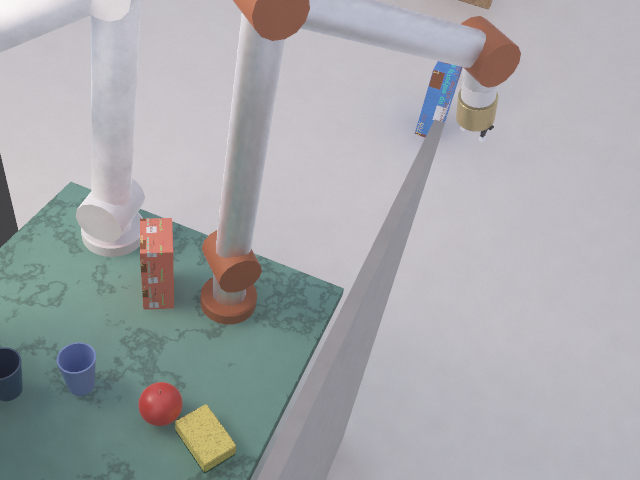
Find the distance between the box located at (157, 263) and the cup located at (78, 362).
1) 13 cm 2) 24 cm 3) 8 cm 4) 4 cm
2) 24 cm

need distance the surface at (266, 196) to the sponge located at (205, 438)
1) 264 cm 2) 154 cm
2) 154 cm

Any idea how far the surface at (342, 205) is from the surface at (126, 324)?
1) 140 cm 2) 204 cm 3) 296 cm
1) 140 cm

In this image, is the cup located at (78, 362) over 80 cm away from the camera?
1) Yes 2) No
1) Yes

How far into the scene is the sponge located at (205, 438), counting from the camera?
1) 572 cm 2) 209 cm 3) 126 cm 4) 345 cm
3) 126 cm

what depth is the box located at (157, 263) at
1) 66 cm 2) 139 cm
2) 139 cm

